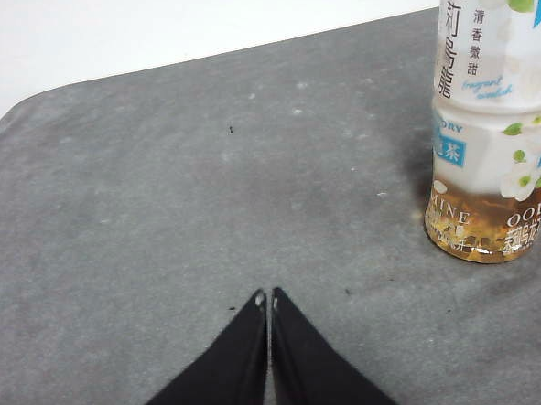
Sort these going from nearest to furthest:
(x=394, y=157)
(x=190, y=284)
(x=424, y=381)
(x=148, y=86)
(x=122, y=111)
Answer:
(x=424, y=381)
(x=190, y=284)
(x=394, y=157)
(x=122, y=111)
(x=148, y=86)

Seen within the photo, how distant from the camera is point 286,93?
50.5cm

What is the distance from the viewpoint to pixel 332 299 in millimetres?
254

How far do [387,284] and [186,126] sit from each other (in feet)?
1.03

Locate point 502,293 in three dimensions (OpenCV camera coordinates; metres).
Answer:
(0.131, 0.051, 0.238)

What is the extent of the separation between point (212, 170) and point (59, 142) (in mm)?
235

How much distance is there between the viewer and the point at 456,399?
0.646 ft

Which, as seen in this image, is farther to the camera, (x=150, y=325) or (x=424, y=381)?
(x=150, y=325)

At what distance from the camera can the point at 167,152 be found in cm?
44.0

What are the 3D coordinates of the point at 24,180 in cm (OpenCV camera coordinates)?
(-26.2, -2.3, 44.5)

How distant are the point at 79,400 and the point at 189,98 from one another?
40.4 centimetres

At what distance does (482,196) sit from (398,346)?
9.4 centimetres

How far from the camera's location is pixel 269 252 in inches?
11.64

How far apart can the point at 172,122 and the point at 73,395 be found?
331 millimetres

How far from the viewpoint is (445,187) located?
0.796 feet

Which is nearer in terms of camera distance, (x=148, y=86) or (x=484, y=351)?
(x=484, y=351)

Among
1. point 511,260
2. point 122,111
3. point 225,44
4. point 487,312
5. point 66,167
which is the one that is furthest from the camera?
point 225,44

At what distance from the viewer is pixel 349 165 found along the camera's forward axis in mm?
364

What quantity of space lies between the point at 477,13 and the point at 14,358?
0.32 m

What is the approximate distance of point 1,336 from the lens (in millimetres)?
277

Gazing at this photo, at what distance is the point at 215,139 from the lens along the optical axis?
1.456 feet

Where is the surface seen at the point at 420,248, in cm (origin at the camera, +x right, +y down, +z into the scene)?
(9.9, 3.0, 27.4)
